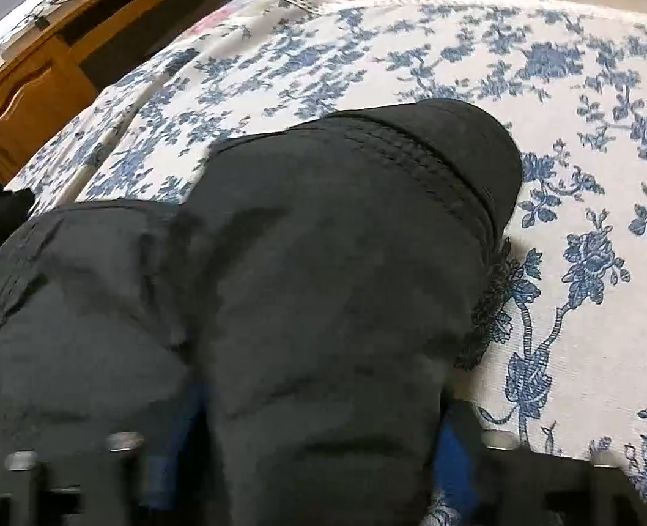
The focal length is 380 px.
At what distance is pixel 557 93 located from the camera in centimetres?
17.4

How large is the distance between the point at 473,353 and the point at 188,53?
418 mm

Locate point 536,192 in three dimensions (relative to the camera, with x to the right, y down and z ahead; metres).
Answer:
(0.091, -0.030, 0.142)

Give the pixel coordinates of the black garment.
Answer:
[315,319]

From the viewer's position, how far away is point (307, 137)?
111 mm

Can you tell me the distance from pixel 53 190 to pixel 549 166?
39.9 cm

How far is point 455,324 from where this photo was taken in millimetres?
100

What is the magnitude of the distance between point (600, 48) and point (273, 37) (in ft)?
0.974

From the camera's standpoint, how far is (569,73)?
0.593ft

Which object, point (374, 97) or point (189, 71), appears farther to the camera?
point (189, 71)

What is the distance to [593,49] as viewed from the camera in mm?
189

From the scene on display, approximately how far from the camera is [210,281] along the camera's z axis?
0.355 feet

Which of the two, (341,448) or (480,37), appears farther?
(480,37)

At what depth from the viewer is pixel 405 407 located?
3.48 inches

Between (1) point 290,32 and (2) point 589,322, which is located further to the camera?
(1) point 290,32

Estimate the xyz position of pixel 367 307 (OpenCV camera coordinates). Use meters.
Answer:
(0.011, 0.011, 0.093)

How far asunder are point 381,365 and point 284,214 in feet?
0.156

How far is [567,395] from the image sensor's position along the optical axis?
9.3 cm
